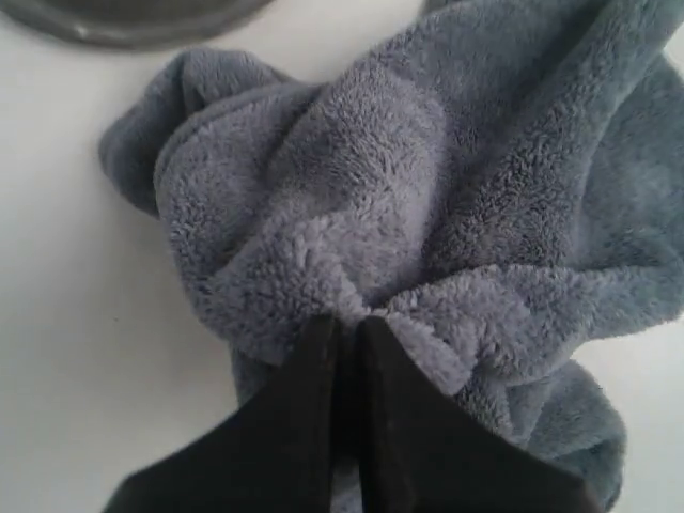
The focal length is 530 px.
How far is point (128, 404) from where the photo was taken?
0.916 ft

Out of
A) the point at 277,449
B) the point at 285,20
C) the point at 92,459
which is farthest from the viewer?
the point at 285,20

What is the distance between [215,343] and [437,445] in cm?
23.4

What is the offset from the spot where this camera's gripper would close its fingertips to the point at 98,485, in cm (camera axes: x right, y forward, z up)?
(-12.7, 15.4, -9.5)

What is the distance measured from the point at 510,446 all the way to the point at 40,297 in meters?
0.285

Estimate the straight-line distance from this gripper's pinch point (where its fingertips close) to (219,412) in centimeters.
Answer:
18.3

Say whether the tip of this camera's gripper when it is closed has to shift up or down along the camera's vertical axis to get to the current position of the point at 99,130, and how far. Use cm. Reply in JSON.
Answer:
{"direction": "up", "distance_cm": 9.3}

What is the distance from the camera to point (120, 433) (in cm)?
27.7

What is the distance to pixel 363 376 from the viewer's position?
95 mm

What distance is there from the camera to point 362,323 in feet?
0.367

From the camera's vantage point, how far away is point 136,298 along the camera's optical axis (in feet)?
0.938

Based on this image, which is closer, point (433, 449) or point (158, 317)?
point (433, 449)

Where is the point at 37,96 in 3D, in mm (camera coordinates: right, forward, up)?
(-172, 301, 79)

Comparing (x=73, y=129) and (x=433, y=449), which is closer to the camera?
(x=433, y=449)

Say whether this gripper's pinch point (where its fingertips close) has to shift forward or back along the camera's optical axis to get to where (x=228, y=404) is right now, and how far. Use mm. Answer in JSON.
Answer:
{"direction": "forward", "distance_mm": 160}

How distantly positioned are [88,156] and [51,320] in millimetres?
91

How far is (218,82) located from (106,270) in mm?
134

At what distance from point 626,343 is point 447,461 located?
271 mm

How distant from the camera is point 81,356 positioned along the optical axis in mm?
282

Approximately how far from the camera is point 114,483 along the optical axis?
0.275 metres

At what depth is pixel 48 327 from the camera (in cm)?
28.3

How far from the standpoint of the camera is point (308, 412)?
0.075 m

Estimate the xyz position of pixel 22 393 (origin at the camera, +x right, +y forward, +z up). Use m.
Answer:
(-0.167, 0.279, -0.083)

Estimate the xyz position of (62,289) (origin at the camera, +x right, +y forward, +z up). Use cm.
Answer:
(-15.0, 28.6, -2.9)

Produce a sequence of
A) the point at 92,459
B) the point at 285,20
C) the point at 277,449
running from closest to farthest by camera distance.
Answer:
the point at 277,449
the point at 92,459
the point at 285,20

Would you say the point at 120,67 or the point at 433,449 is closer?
the point at 433,449

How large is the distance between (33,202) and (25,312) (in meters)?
0.060
